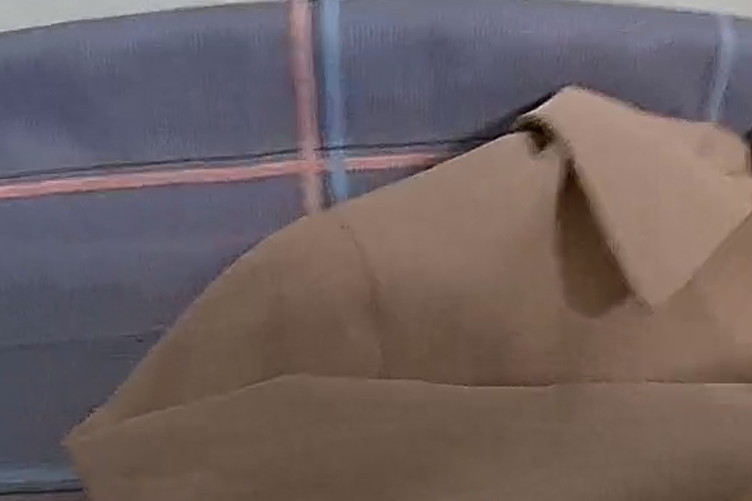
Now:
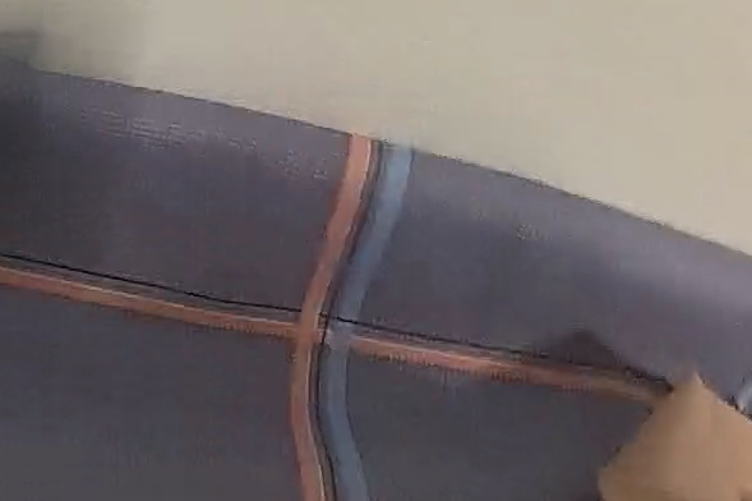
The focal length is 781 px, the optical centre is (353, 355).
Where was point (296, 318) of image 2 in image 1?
[299, 156]
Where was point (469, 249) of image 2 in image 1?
[407, 58]
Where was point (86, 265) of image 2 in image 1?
[125, 162]
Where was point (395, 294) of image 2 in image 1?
[367, 115]
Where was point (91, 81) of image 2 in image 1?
[96, 20]
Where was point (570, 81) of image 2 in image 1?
out of view
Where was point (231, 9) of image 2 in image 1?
out of view
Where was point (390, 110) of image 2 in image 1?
out of view
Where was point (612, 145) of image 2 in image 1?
out of view
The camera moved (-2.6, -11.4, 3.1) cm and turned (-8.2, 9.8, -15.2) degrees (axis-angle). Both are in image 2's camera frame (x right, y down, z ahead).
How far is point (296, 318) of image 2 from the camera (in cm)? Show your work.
In image 1: (299, 156)
Lens distortion: small
With the camera's turn undone = (299, 156) rotated by (8.2, -9.8, 15.2) degrees = (231, 1)
Parallax in y = 1 - 318 = -317 px
Pixels from centre = 1 - 355 = -354 px
Depth = (focal length * move down - pixels from centre * move ahead) / parallax = (781 * (-11.4) - (-354) * 3.1) / (-317) = (-8903.4 - (-1097.4)) / (-317) = -7806 / (-317) = 24.6 cm
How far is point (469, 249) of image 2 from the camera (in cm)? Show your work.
In image 1: (407, 58)
Lens distortion: too large to triangulate
Estimated depth ~ 22.8 cm
